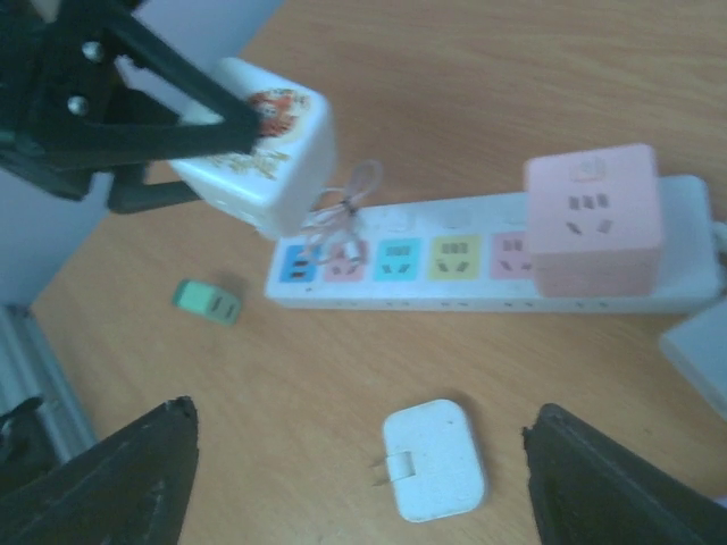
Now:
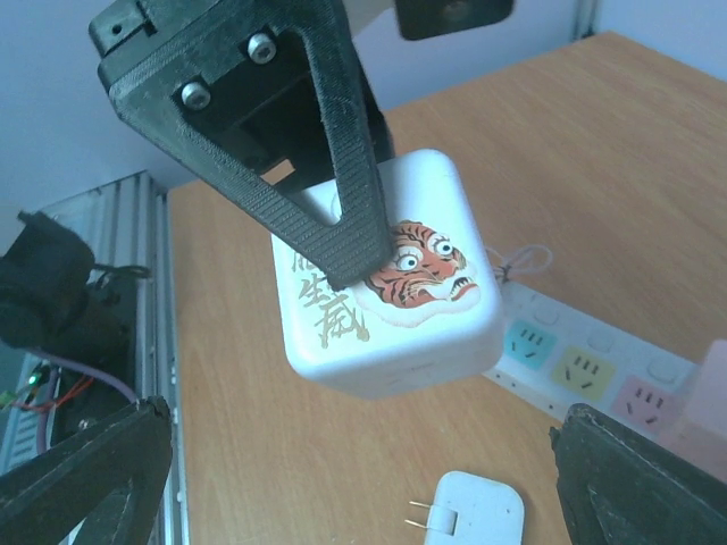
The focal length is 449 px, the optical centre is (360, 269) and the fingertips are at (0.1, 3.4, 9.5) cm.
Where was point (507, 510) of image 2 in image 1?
[449, 422]
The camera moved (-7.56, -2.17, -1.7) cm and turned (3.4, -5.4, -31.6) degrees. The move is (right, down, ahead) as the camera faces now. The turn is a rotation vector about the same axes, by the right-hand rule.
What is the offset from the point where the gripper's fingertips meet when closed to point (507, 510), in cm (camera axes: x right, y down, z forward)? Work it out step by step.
In image 1: (449, 422)
Lens distortion: small
With the camera's turn undone = (449, 422) rotated by (-3.4, 5.4, 31.6) degrees = (389, 490)
Shift in x = 389 - 507 = -118 px
Pixels from centre = 389 - 360 = 29 px
Depth = (focal length * move right - pixels from centre * move ahead) / shift = (449 * (-7.56) - 29 * (-1.7)) / (-118) = (-3394.44 - (-49.3)) / (-118) = -3345.14 / (-118) = 28.3 cm
Right of the camera ≈ 9.4 cm
Down from the camera ≈ 15.4 cm
From the fingertips = (right, down, depth) - fingertips = (9.4, 15.4, 28.3) - (0.1, 3.4, 9.5) = (9.3, 12.0, 18.8) cm
Would the fingertips close on that exact spot? no
